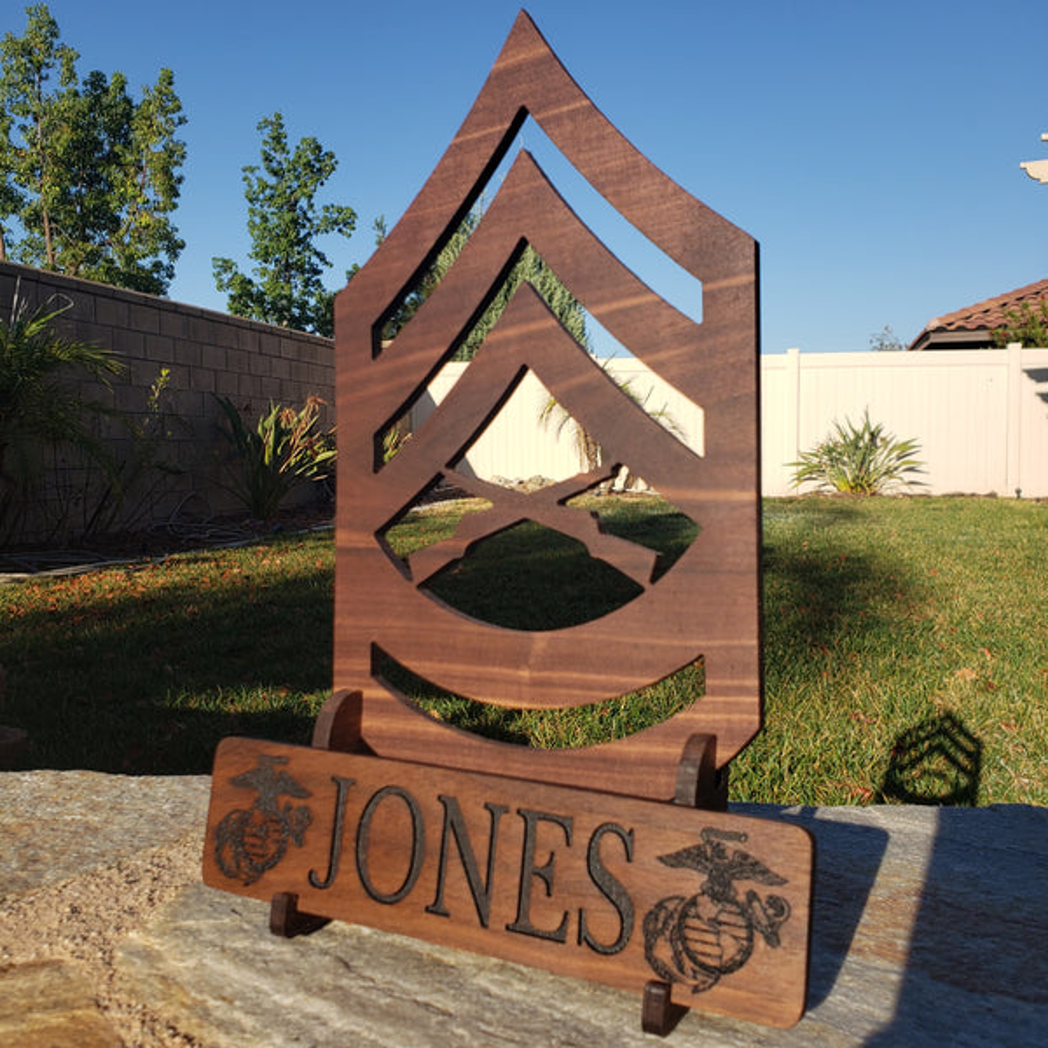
Q1. How far does the camera sit from the wooden stand leg at pixel (687, 795)? Round it.
A1. Around 0.57m.

Q2. How far from the wooden stand leg at pixel (687, 795) is the wooden nameplate at pixel (519, 870)? Round it.
A2. Straight line: 0.07m.

Q3. So how far away from us is the wooden nameplate at pixel (519, 870) in this picture? Round it.
A3. Maybe 0.58m.

